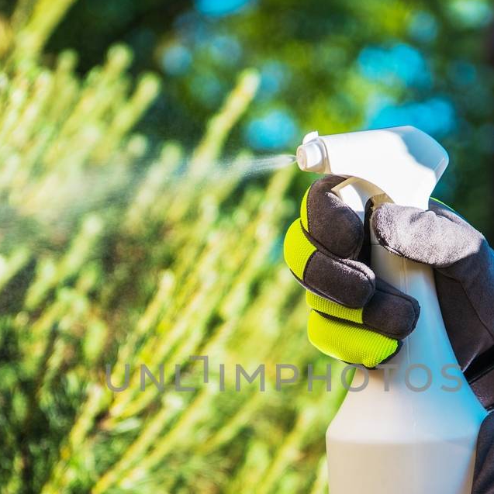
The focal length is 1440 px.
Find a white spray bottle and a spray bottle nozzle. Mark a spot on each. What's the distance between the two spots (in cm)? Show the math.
White spray bottle: at (422, 380), depth ~ 97.7 cm
Spray bottle nozzle: at (378, 160), depth ~ 97.5 cm
Gap in the image plane ~ 15.1 cm
Depth gap = 97.7 - 97.5 = 0.2 cm
Distance = sqrt(gap in the image plane**2 + depth gap**2) = sqrt(15.1**2 + 0.2**2) = 15.1 cm
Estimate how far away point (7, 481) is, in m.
1.21
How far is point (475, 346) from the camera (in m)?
1.03
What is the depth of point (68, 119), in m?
1.46
